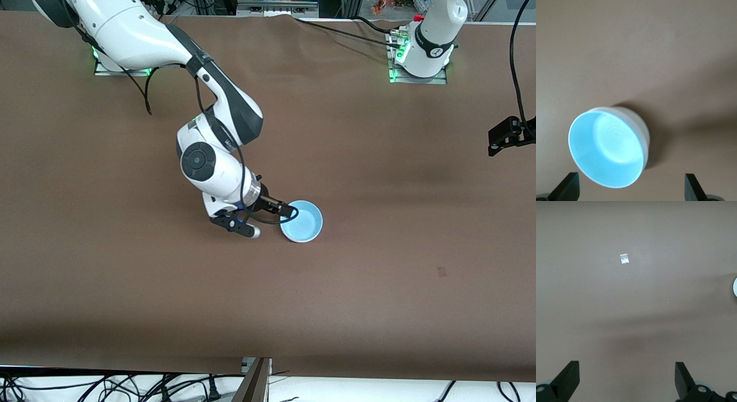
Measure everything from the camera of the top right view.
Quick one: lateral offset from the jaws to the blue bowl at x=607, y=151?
left: 5.1 centimetres
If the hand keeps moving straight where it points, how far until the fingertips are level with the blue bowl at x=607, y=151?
13.5 centimetres
